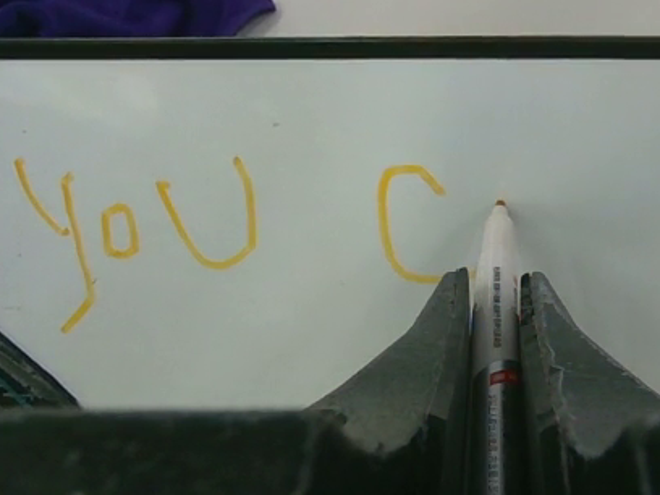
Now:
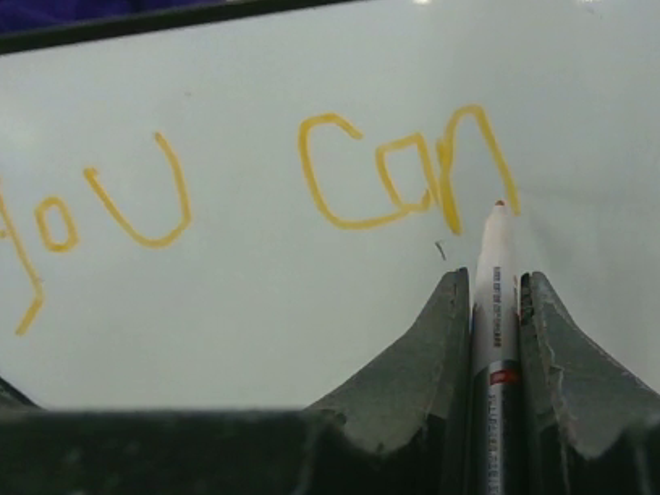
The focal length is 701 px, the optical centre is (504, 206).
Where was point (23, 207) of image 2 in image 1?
[86, 217]
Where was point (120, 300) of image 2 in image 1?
[171, 319]
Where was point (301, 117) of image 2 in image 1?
[385, 156]
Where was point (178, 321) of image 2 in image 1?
[227, 346]
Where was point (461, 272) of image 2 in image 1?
on the gripper
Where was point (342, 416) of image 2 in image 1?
on the gripper
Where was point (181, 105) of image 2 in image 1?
[266, 133]
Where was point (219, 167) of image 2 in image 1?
[294, 197]
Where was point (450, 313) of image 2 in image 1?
on the gripper
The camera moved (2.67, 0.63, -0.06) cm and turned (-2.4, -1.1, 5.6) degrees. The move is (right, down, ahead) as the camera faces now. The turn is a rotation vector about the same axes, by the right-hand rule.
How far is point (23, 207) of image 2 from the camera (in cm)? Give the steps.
In image 1: (86, 217)
Lens distortion: small
Corrected for the turn = (86, 217) rotated by (2.4, 1.1, -5.6) degrees = (106, 227)
Parallax in x = 106 - 23 = 83 px
Pixels from centre = 106 - 504 = -398 px
Depth = (focal length * move right - pixels from centre * move ahead) / parallax = (701 * 2.67 - (-398) * (-0.06)) / 83 = (1871.67 - 23.88) / 83 = 1847.79 / 83 = 22.3 cm
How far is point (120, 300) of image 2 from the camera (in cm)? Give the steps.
In image 1: (171, 319)
Lens distortion: small
Corrected for the turn = (171, 319) rotated by (2.4, 1.1, -5.6) degrees = (200, 319)
Parallax in x = 200 - 120 = 80 px
Pixels from centre = 200 - 504 = -304 px
Depth = (focal length * move right - pixels from centre * move ahead) / parallax = (701 * 2.67 - (-304) * (-0.06)) / 80 = (1871.67 - 18.24) / 80 = 1853.43 / 80 = 23.2 cm
